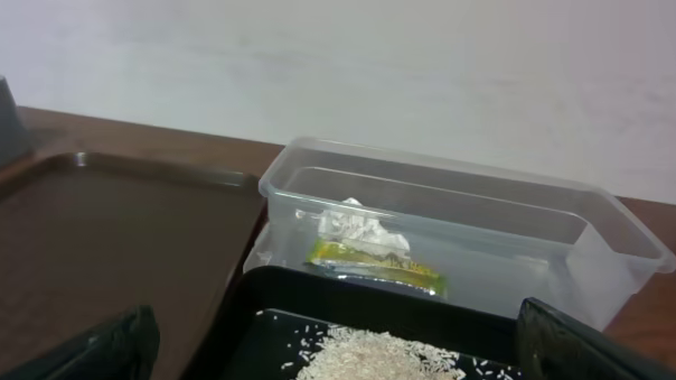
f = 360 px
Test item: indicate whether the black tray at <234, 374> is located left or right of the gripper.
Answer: Left.
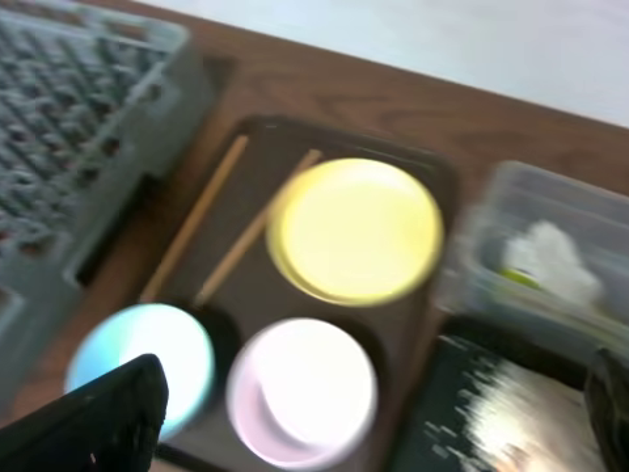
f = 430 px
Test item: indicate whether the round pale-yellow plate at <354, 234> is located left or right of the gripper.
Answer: Left.
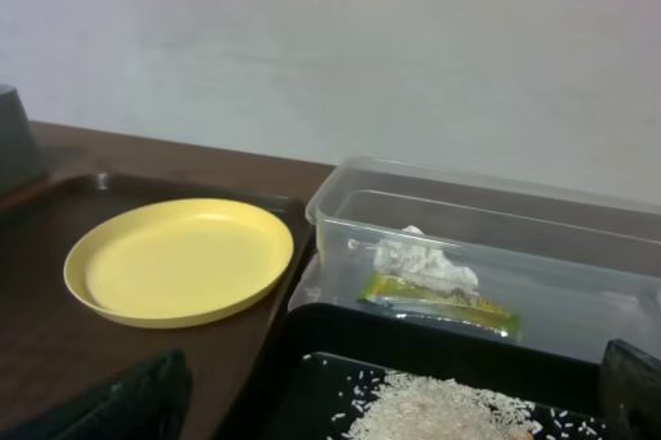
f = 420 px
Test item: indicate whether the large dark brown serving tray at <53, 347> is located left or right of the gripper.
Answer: Left.
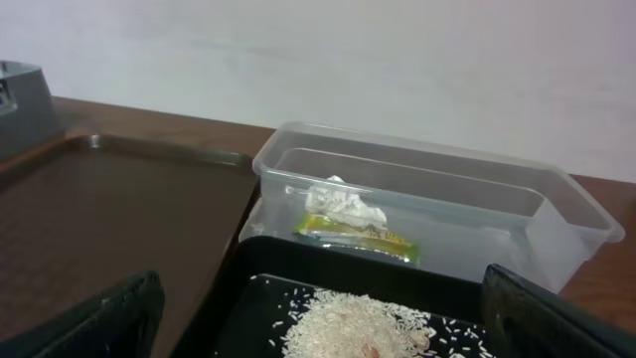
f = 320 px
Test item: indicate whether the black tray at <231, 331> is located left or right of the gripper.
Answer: Left.
